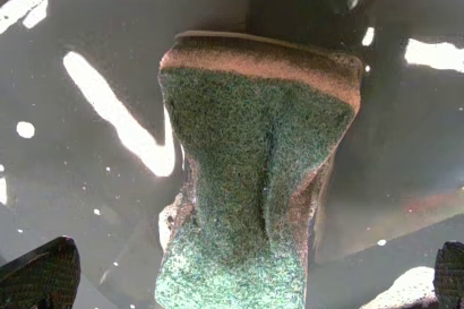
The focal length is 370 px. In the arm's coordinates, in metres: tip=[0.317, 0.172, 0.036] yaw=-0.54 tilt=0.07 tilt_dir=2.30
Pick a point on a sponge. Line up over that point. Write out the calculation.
Sponge: at (256, 162)
Going straight down, the gripper lands at: (256, 235)
Error right in the image ≈ -0.001 m
Error up in the image ≈ 0.023 m
Image right, in the arm's axes = (cos(yaw), sin(yaw)) = (cos(-0.54), sin(-0.54)) = (0.858, -0.514)
Image up, in the arm's axes = (-sin(yaw), cos(yaw)) = (0.514, 0.858)
Move = error right * image right + error up * image up = -0.001 * (0.858, -0.514) + 0.023 * (0.514, 0.858) = (0.011, 0.020) m
New position = tip + move = (0.317, 0.172) + (0.011, 0.020) = (0.328, 0.192) m
Length of the move = sqrt(0.011^2 + 0.020^2) = 0.023 m
Lined up before moving (within 0.02 m)? 0.023 >= 0.02, so no
